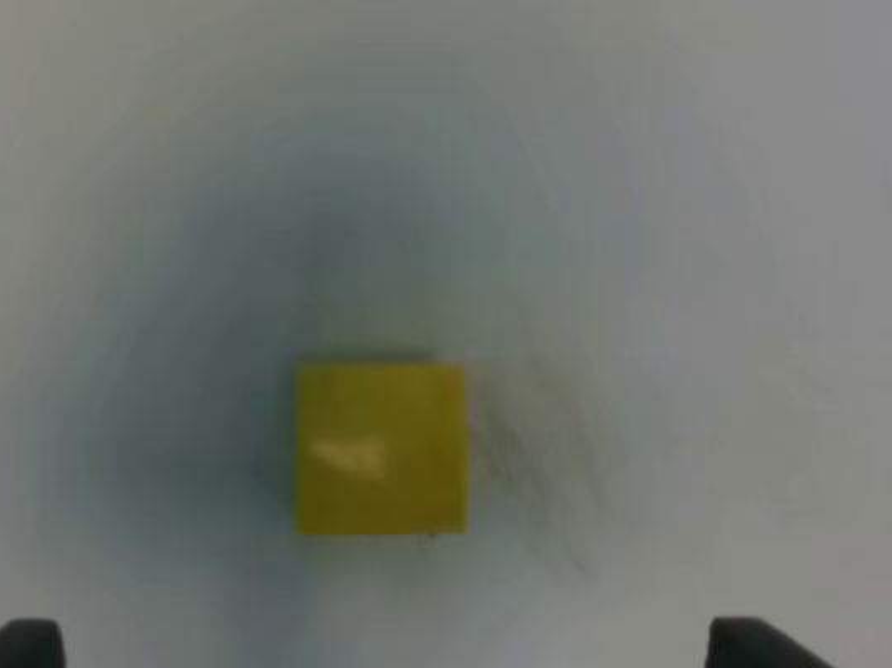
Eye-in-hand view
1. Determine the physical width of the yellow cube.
1.6 in.
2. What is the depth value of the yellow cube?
9.3 in.
